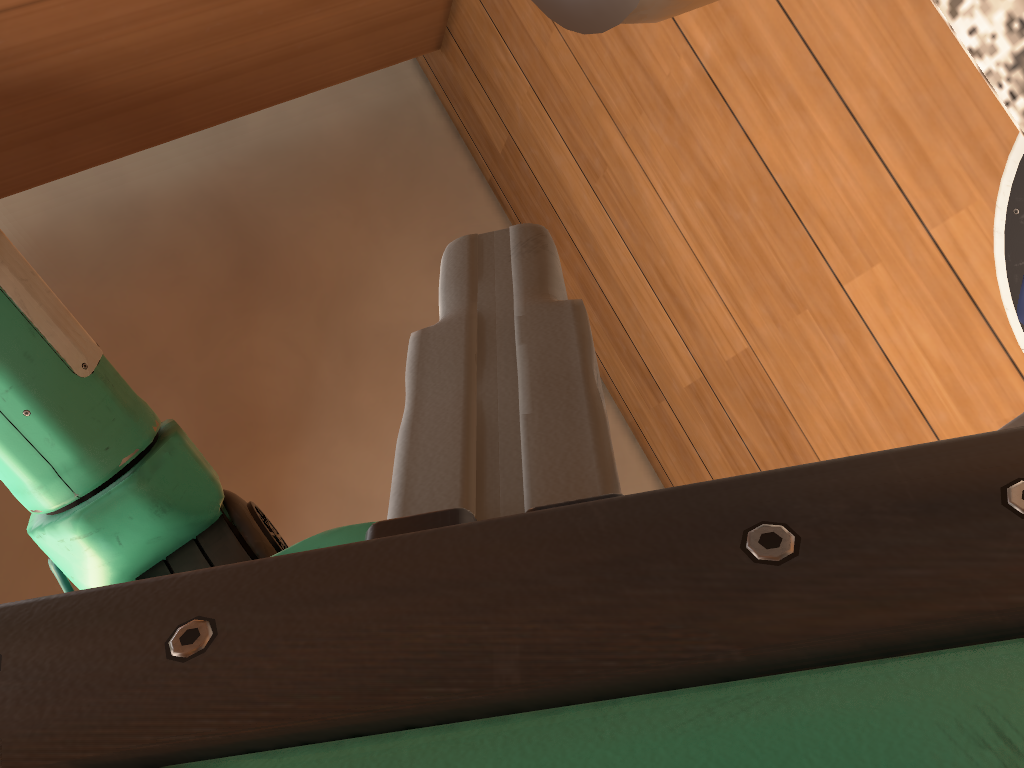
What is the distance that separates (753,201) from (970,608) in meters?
1.809

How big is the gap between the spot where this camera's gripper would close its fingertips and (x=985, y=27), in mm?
170

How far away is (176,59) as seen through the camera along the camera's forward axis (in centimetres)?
212.7

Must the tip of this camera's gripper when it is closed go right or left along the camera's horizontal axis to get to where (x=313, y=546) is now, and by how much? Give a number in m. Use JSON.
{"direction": "left", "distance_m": 0.119}

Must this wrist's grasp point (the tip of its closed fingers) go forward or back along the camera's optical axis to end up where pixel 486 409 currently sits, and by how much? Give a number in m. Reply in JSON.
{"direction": "back", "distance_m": 0.048}

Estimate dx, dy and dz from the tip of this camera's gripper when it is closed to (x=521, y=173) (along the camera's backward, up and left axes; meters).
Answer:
(-2.440, 0.607, -0.029)

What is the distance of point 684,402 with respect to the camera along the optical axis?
2361 mm

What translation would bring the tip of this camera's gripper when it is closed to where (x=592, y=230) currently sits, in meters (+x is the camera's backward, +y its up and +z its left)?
(-2.222, 0.399, -0.221)

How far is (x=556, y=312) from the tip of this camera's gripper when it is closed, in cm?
3.6

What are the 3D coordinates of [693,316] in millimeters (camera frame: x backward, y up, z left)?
(-2141, 165, -445)

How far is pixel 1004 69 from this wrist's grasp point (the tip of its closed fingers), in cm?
17.0

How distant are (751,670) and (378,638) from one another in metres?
0.030

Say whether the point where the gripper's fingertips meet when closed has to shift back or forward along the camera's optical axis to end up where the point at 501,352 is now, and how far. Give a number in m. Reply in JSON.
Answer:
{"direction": "back", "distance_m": 0.038}

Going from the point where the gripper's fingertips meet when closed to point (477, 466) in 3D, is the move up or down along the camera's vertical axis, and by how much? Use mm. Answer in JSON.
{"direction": "down", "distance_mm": 30}

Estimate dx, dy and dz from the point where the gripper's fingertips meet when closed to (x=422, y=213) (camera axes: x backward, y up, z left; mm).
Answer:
(-2589, 517, 281)

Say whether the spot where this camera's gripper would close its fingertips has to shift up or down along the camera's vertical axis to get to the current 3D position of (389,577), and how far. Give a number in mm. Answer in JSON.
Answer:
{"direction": "down", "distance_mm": 37}

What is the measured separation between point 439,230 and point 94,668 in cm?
272.9

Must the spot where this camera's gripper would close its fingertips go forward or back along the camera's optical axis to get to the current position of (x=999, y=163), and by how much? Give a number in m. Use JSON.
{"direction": "forward", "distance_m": 1.110}

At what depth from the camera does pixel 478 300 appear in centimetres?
13.9

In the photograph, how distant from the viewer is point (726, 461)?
2305mm
